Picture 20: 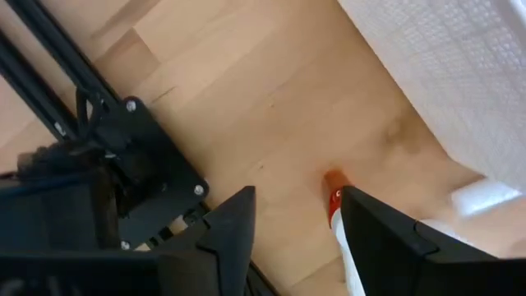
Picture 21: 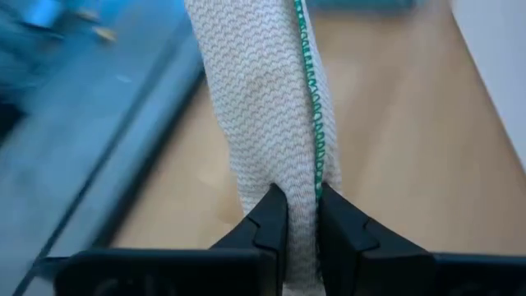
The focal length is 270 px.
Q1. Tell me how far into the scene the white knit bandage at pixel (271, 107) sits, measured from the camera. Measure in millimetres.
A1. 97 millimetres

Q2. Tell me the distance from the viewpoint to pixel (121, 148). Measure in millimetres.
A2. 1608 millimetres

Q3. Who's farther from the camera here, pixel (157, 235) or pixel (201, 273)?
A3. pixel (157, 235)

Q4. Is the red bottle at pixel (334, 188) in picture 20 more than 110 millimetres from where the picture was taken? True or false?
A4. true

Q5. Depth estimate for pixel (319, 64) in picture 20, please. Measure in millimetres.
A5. 261 millimetres

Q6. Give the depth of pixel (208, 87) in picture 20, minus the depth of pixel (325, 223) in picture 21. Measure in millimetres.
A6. 191 millimetres

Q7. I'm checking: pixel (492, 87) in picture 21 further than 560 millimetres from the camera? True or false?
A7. false

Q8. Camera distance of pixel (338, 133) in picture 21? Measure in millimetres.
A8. 288 millimetres

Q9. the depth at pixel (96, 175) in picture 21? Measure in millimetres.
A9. 1581 millimetres

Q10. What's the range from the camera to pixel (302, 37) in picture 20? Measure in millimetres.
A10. 258 millimetres

